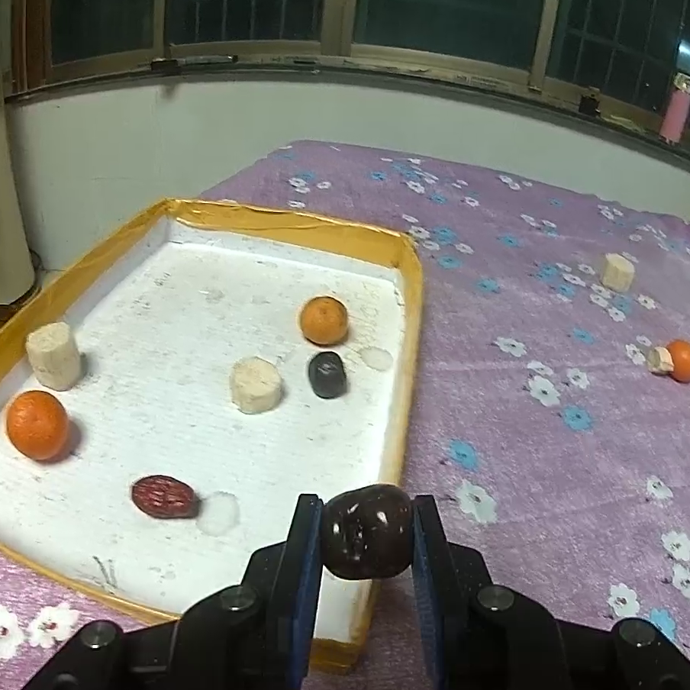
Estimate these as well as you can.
Would denying that the round orange citrus fruit located at (37, 423) is to the right of the dark brown wrinkled fruit located at (369, 523) be a mistake?

no

Seen from the camera, which direction should I sweep my arm to get from the dark brown wrinkled fruit located at (369, 523) over to the round orange citrus fruit located at (37, 423): left or right?

left

